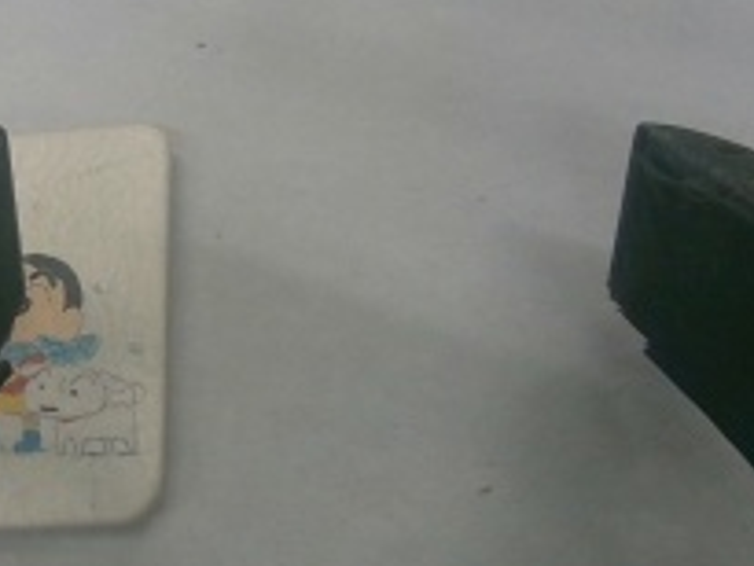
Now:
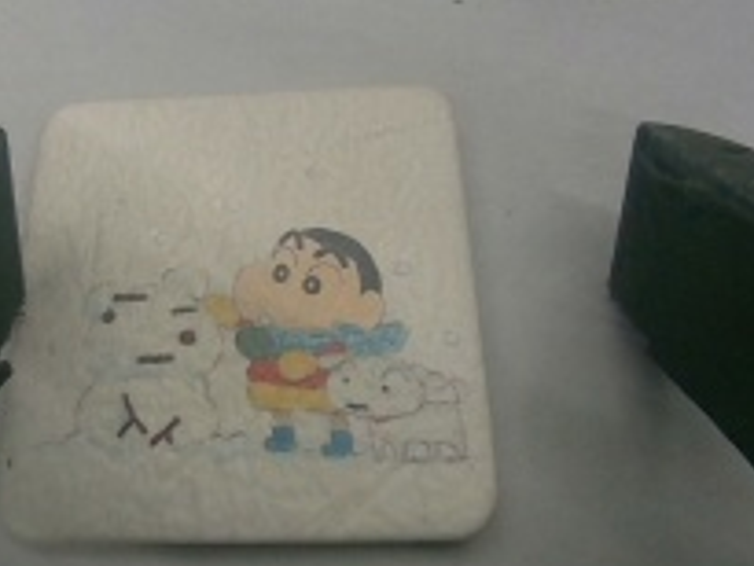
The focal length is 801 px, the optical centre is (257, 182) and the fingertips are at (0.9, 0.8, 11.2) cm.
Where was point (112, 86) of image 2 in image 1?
out of view
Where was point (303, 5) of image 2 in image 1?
[64, 55]
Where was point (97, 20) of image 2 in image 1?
out of view
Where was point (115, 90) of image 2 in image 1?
out of view
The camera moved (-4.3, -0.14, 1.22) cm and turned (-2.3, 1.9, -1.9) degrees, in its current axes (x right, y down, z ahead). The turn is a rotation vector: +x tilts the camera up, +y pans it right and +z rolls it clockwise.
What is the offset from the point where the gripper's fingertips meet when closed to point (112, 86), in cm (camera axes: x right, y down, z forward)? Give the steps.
Match in image 1: out of view, so can't triangulate
Depth by eye ~ 11.9 cm
Right of the camera = (x - centre x) * depth / focal length = (112 - 257) * 11.9 / 801 = -2.2 cm
Down from the camera = (y - centre y) * depth / focal length = (86 - 182) * 11.9 / 801 = -1.4 cm
From the fingertips = (right, down, depth) - fingertips = (-2.2, -1.4, 11.9) - (0.9, 0.8, 11.2) = (-3.1, -2.2, 0.7) cm
Between the fingers? no
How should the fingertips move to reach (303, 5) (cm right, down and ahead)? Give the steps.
Match in image 1: (64, 55)
Lens distortion: small
Corrected for the turn = (64, 55) rotated by (2.3, -1.9, 1.9) degrees = (39, 14)
Parallax in x = 39 - 303 = -264 px
Pixels from centre = 39 - 257 = -218 px
Depth = (focal length * move right - pixels from centre * move ahead) / parallax = (801 * (-4.3) - (-218) * 1.22) / (-264) = (-3444.3 - (-265.96)) / (-264) = -3178.34 / (-264) = 12.0 cm
Right of the camera = (x - centre x) * depth / focal length = (303 - 257) * 12.0 / 801 = 0.7 cm
Down from the camera = (y - centre y) * depth / focal length = (5 - 182) * 12.0 / 801 = -2.7 cm
From the fingertips = (right, down, depth) - fingertips = (0.7, -2.7, 12.0) - (0.9, 0.8, 11.2) = (-0.2, -3.5, 0.8) cm
Between the fingers? no
